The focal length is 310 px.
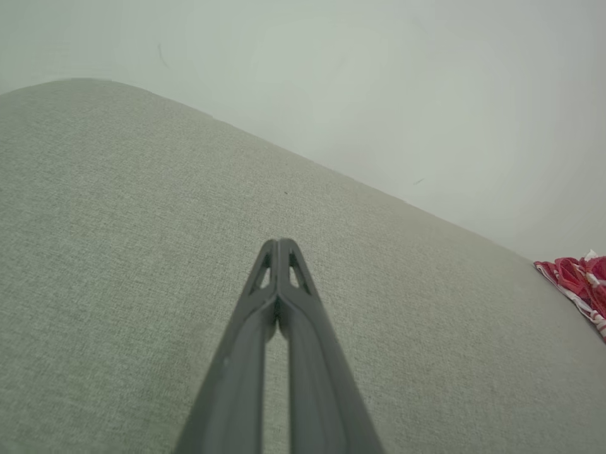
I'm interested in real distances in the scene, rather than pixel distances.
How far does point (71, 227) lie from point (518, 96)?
2.272ft

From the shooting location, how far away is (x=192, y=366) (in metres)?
0.152

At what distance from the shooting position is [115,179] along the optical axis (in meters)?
0.221

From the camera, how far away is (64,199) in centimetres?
18.7

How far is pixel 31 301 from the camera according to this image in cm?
13.6

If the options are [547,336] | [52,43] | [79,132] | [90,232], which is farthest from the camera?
[52,43]

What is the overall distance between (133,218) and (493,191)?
2.262 ft

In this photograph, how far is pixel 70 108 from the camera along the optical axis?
279 millimetres

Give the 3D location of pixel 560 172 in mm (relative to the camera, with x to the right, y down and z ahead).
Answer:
(513, -109, 645)

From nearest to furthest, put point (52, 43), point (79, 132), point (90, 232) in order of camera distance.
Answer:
1. point (90, 232)
2. point (79, 132)
3. point (52, 43)

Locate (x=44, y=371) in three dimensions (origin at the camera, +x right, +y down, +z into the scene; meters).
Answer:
(-0.111, 0.063, 0.120)

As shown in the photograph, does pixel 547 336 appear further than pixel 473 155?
No

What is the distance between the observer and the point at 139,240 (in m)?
0.189

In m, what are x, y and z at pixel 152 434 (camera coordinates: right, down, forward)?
(-0.064, 0.089, 0.126)

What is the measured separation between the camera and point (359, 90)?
0.552 metres

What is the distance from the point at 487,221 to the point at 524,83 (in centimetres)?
28.1

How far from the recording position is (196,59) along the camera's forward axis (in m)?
0.514

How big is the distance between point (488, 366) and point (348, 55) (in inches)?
19.13

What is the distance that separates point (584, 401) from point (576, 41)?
0.557 m

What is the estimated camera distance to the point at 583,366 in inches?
12.59

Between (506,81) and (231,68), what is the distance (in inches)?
18.85

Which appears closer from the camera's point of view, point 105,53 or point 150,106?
point 150,106

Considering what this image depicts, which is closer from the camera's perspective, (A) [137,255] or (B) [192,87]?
(A) [137,255]
